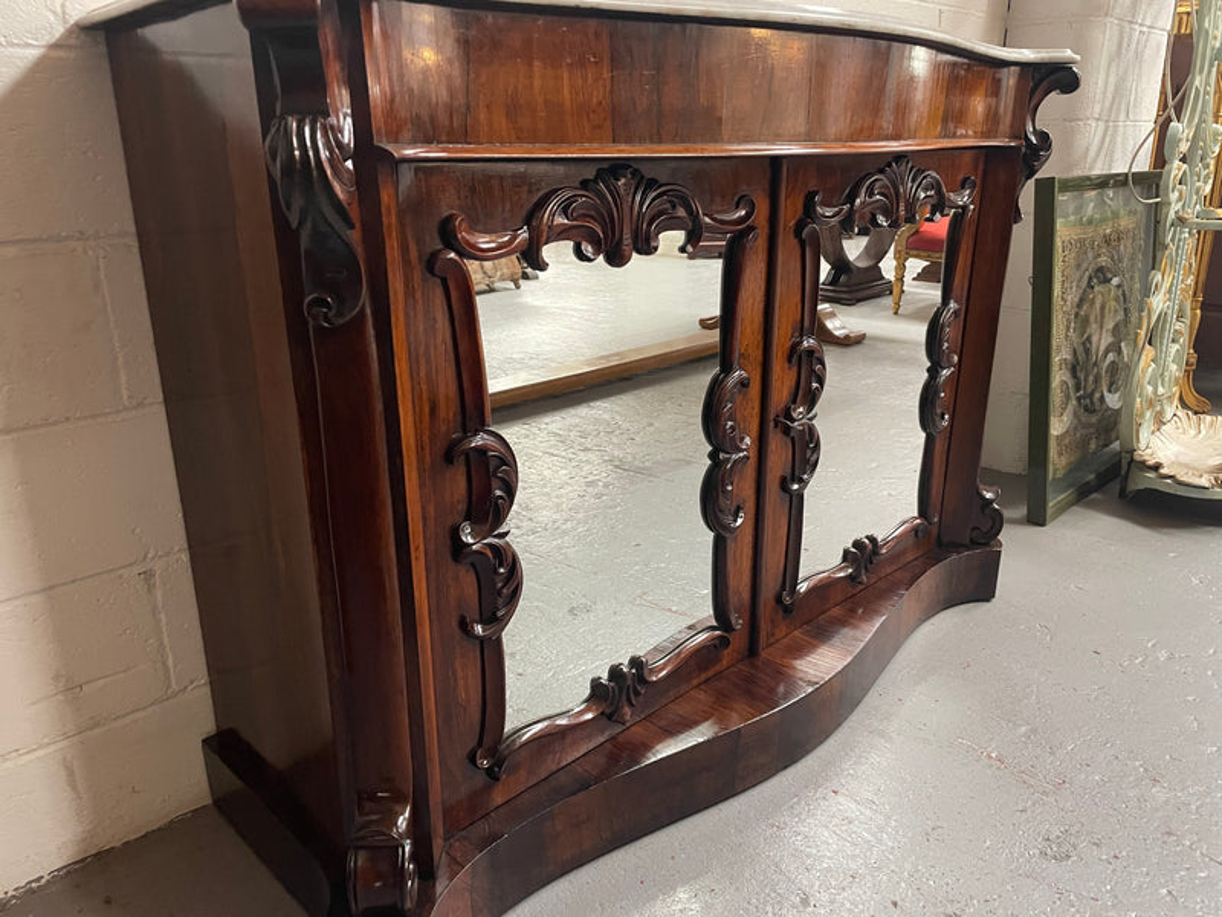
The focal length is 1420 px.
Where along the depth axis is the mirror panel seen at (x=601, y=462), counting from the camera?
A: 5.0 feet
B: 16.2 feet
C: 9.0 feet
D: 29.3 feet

A

